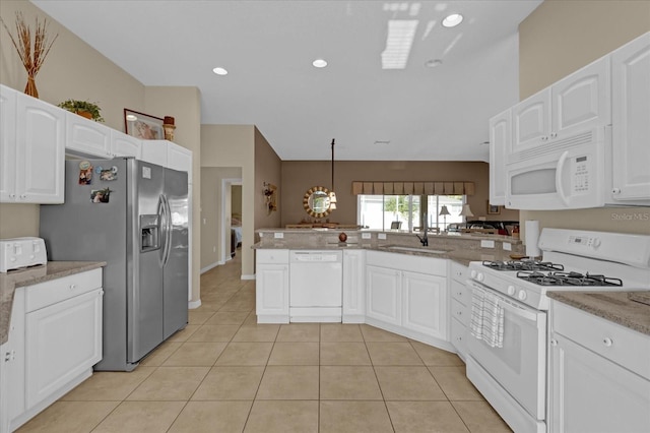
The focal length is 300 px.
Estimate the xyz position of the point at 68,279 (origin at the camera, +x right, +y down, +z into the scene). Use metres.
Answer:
(-1.74, 0.42, 2.06)

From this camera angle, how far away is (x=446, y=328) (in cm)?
273

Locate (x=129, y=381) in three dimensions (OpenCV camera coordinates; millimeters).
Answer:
(-1472, 1243, 2277)

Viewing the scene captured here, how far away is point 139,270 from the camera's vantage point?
248 centimetres

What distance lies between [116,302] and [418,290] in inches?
103

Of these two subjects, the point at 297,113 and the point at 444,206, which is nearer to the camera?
the point at 297,113

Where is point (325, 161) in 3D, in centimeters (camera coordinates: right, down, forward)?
(1, -157, 859)

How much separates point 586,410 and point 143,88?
4.96 m

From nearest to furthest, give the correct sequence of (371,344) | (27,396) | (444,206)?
(27,396), (371,344), (444,206)

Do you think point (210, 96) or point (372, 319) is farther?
point (210, 96)

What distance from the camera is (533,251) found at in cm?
229

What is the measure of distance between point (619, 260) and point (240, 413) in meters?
2.35

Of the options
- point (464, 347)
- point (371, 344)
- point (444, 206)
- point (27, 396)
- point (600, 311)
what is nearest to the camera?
point (600, 311)

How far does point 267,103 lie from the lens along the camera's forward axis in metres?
4.37

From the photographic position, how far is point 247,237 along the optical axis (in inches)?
211

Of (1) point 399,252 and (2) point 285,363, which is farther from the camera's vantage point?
(1) point 399,252

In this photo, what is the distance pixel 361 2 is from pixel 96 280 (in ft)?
9.66

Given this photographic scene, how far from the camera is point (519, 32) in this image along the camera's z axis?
265cm

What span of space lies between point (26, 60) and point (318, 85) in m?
2.68

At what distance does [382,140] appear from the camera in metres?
6.53

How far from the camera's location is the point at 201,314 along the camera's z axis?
3.75m

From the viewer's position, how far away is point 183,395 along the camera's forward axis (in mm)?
2104

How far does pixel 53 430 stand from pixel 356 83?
4.02 m
